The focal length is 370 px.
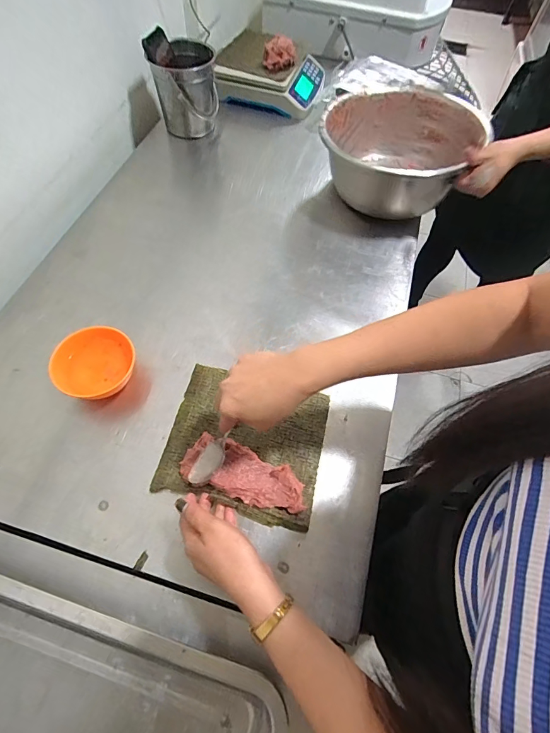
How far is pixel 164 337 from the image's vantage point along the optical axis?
560 millimetres

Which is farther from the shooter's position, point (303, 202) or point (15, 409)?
point (303, 202)

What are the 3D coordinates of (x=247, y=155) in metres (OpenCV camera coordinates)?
(-0.061, -0.468, 0.822)

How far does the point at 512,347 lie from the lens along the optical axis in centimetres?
32.8

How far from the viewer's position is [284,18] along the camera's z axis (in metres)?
1.09

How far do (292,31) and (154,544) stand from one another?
1.44 m

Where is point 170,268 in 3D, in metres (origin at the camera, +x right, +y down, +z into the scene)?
(-0.176, -0.165, 0.624)

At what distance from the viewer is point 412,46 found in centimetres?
108.0

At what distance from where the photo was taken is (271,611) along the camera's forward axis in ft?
1.00

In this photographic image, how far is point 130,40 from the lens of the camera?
2.507ft

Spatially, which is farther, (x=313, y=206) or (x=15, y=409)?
(x=313, y=206)

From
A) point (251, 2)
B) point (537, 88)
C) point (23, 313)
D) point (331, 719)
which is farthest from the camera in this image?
point (251, 2)

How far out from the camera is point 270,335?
0.57m

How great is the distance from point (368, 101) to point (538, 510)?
0.80 metres

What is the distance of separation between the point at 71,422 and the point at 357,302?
1.502ft

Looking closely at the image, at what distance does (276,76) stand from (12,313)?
0.75 metres

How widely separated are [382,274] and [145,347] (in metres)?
0.41

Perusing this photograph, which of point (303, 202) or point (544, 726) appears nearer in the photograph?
point (544, 726)

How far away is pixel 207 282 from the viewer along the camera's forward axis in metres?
0.62

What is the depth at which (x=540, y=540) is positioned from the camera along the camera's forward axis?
16.7 centimetres

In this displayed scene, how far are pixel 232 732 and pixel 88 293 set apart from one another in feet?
1.90

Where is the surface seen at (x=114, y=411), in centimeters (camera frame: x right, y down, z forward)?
(-21.6, 6.1, 49.9)

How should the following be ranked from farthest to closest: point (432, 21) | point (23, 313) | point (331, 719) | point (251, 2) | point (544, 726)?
1. point (251, 2)
2. point (432, 21)
3. point (23, 313)
4. point (331, 719)
5. point (544, 726)
